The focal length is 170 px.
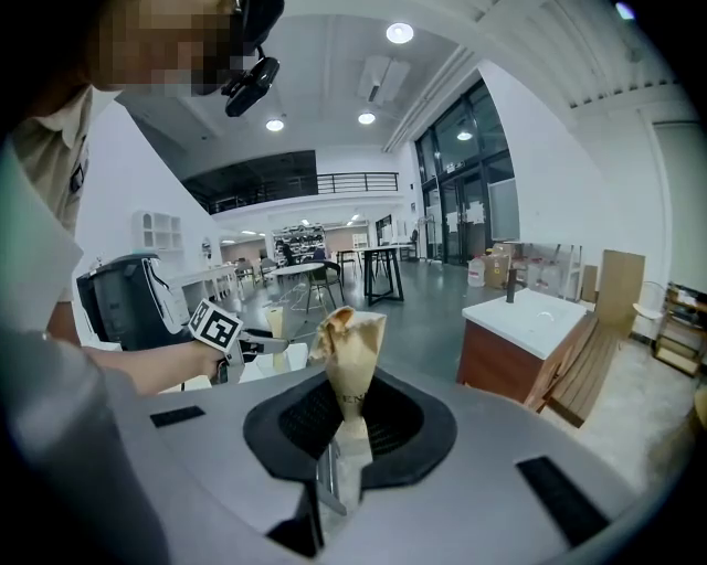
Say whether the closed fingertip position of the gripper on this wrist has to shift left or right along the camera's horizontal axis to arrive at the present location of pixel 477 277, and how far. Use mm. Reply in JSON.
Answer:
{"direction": "right", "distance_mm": 2052}

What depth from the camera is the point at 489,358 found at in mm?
553

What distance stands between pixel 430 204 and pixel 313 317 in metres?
5.411

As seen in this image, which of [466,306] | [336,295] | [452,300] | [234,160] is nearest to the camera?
[466,306]

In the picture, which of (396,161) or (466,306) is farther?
(396,161)

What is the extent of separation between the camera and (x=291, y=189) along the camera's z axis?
6.019 m

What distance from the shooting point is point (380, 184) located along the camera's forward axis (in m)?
6.262

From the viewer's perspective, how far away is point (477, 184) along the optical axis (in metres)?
3.169

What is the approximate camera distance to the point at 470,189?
3.435 meters

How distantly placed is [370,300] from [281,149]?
6823mm

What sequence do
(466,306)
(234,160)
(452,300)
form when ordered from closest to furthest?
(466,306), (452,300), (234,160)

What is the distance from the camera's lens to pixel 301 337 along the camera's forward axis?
1.574 metres

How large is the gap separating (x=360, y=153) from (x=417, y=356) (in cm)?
743.9

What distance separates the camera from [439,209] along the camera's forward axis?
4.730 metres

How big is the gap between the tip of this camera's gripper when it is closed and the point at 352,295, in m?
2.666

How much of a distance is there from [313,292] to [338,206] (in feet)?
14.079

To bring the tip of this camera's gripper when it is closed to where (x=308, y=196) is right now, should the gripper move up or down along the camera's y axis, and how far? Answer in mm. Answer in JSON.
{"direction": "up", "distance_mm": 3104}

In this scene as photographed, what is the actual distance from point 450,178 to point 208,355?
5.568 metres

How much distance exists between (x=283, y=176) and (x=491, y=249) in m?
7.593

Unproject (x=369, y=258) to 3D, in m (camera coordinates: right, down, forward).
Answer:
(0.166, -0.265, 2.093)

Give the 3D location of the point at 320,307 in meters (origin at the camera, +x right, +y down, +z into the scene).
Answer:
(-0.514, 0.403, 2.351)

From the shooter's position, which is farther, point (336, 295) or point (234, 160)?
point (234, 160)

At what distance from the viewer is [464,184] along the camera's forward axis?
3.556m

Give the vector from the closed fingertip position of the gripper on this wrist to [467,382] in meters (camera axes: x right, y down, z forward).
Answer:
(0.581, 0.478, 0.574)

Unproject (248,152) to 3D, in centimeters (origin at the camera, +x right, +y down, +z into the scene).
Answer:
(-421.2, -493.4, 482.6)

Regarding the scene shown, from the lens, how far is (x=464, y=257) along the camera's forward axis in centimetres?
411.7

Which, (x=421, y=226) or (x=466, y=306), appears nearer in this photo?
(x=466, y=306)
